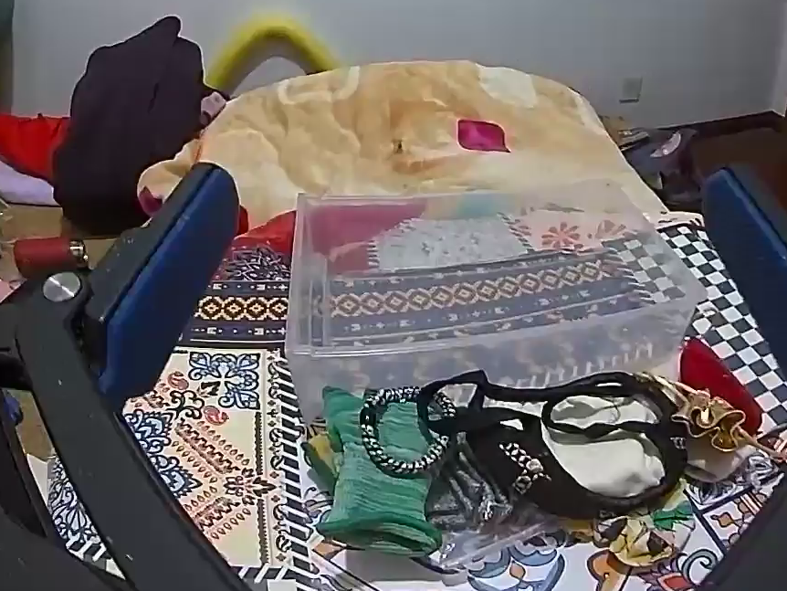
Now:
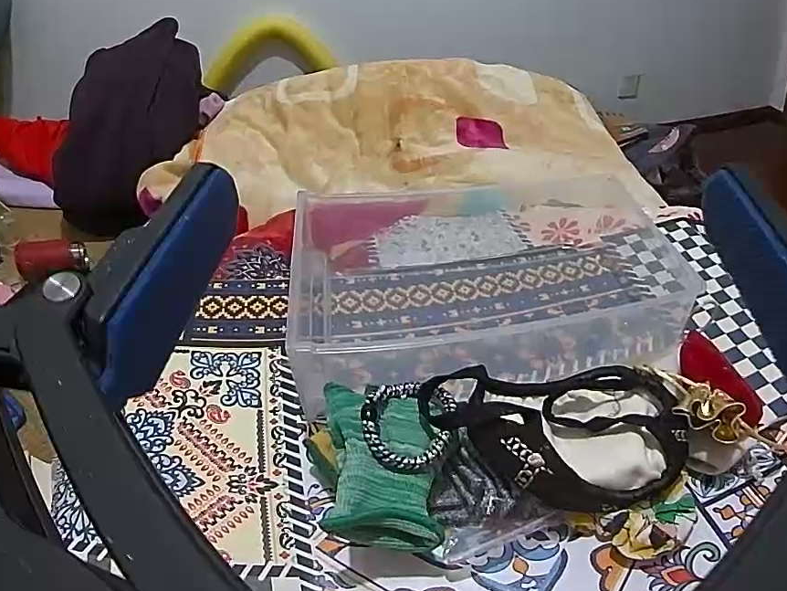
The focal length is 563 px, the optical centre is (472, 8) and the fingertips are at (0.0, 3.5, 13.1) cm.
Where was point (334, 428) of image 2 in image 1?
[332, 432]
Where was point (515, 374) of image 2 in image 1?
[514, 380]
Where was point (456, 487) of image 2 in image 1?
[454, 492]
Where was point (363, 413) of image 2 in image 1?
[361, 417]
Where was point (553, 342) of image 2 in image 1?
[552, 348]
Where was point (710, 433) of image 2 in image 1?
[709, 441]
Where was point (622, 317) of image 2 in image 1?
[621, 323]
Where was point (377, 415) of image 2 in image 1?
[376, 419]
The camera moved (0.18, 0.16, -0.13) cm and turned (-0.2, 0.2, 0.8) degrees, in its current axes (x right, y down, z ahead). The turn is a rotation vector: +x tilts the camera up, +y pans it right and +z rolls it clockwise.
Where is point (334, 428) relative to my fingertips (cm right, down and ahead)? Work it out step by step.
Same point in image 1: (332, 432)
Lens distortion: too large to triangulate
Estimated depth: about 21.6 cm
Right of the camera: about -6.9 cm
Down from the camera: about 21.0 cm
From the fingertips = (right, down, depth) - fingertips = (-6.9, 21.0, 21.6) - (0.0, 3.5, 13.1) = (-6.9, 17.5, 8.5) cm
Is that point where the fingertips would close? no
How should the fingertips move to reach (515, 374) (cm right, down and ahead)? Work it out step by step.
Same point in image 1: (514, 380)
Lens distortion: too large to triangulate
Estimated depth: about 28.7 cm
Right of the camera: about 2.6 cm
Down from the camera: about 22.2 cm
From the fingertips = (right, down, depth) - fingertips = (2.6, 22.2, 28.7) - (0.0, 3.5, 13.1) = (2.6, 18.7, 15.6) cm
Is that point where the fingertips would close? no
